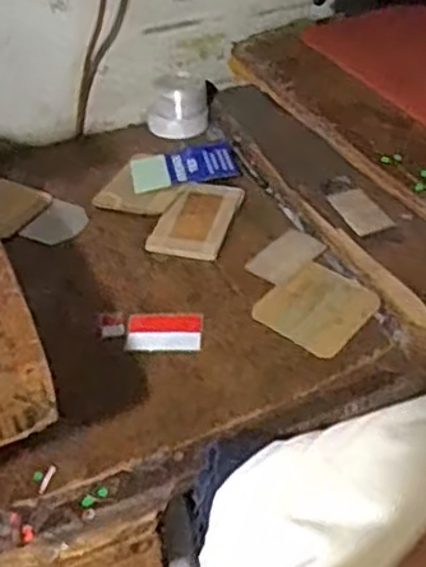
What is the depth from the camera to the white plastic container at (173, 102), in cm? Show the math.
Edges: (178, 72), (178, 140)
Actual span parallel to the image plane ≈ 10.5 cm
Span in the image = 140 - 72 = 68 px
Focal length ≈ 780 px
Depth = focal length × actual span / span in the image = 780 × 10.5 / 68 = 120.4 cm
